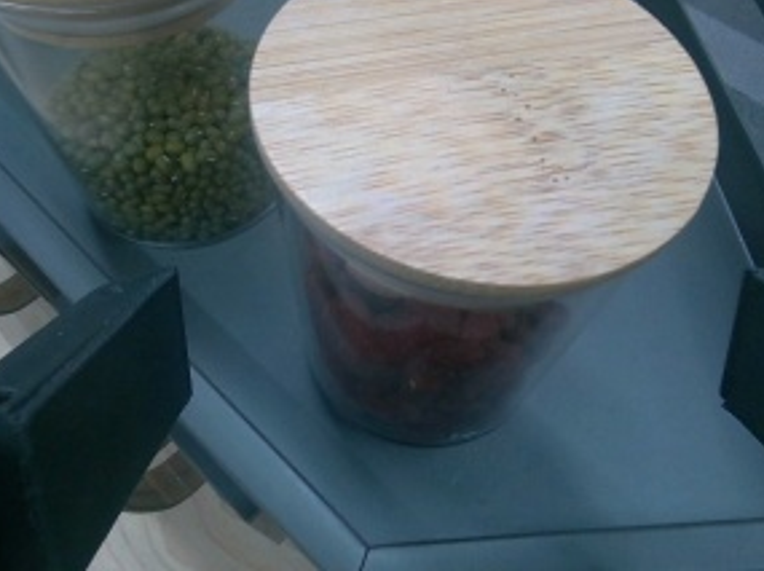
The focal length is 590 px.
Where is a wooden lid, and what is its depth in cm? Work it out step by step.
Position in the image: (481, 108)
Edges: (249, 89), (713, 155)
Size in pixels = sqrt((713 - 249)^2 + (155 - 89)^2) = 469 px
True size ≈ 6.6 cm
Distance from the camera = focal length * true size / size in pixels = 590 * 6.6 / 469 = 8.3 cm
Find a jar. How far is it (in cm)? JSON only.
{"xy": [89, 4], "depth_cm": 10.4}
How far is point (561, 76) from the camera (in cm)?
8.8
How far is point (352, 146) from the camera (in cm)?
7.9
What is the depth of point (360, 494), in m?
0.135
